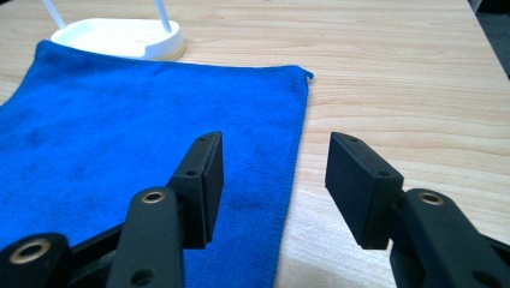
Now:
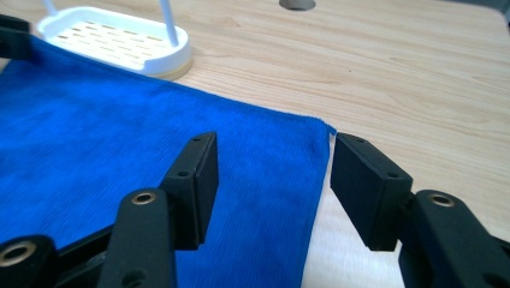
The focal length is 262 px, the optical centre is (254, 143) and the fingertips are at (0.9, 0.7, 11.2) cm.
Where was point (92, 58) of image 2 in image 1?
[100, 53]
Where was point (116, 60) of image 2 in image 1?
[121, 53]
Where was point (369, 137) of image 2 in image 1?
[342, 77]
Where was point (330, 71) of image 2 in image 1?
[305, 37]
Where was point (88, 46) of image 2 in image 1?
[96, 48]
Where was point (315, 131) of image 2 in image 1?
[293, 74]
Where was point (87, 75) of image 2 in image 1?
[97, 68]
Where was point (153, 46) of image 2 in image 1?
[151, 40]
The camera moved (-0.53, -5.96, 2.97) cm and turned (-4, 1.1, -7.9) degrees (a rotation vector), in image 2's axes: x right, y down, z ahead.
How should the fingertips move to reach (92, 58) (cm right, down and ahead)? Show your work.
In image 1: (100, 53)
Lens distortion: small
With the camera's turn undone = (100, 53) rotated by (4, -1.1, 7.9) degrees = (104, 9)
Disparity in y = 9 - 58 = -49 px
Pixels from centre = 9 - 143 = -134 px
Depth = (focal length × move down - pixels from centre × move ahead) / disparity = (262 × (-5.96) - (-134) × 2.97) / (-49) = (-1561.52 - (-397.98)) / (-49) = -1163.54 / (-49) = 23.7 cm
Right of the camera ≈ -14.8 cm
Down from the camera ≈ -7.8 cm
From the fingertips = (right, down, depth) - fingertips = (-14.8, -7.8, 23.7) - (0.9, 0.7, 11.2) = (-15.7, -8.5, 12.5) cm
Between the fingers? no
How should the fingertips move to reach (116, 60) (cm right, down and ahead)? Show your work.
In image 1: (121, 53)
Lens distortion: small
With the camera's turn undone = (121, 53) rotated by (4, -1.1, 7.9) degrees = (126, 12)
Disparity in y = 12 - 60 = -48 px
Pixels from centre = 12 - 143 = -131 px
Depth = (focal length × move down - pixels from centre × move ahead) / disparity = (262 × (-5.96) - (-131) × 2.97) / (-48) = (-1561.52 - (-389.07)) / (-48) = -1172.45 / (-48) = 24.4 cm
Right of the camera ≈ -13.0 cm
Down from the camera ≈ -7.8 cm
From the fingertips = (right, down, depth) - fingertips = (-13.0, -7.8, 24.4) - (0.9, 0.7, 11.2) = (-13.9, -8.5, 13.2) cm
Between the fingers? no
